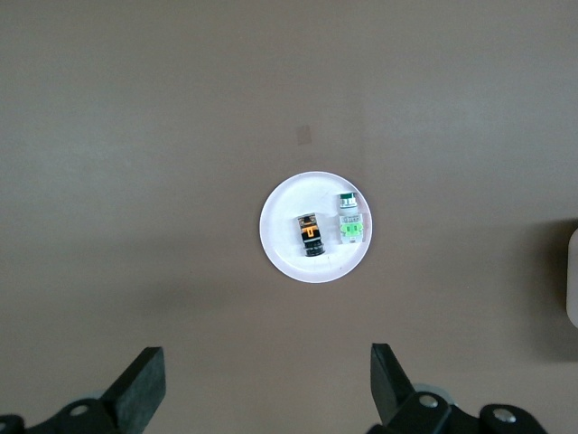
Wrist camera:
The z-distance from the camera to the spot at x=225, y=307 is sixty-one centimetres.
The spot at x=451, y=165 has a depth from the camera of fifty-eight centimetres.
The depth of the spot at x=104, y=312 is sixty-one centimetres.
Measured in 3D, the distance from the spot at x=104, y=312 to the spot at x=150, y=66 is forty-three centimetres.
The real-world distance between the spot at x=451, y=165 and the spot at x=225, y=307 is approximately forty-five centimetres.
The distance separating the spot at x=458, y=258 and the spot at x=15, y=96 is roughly seventy-eight centimetres.
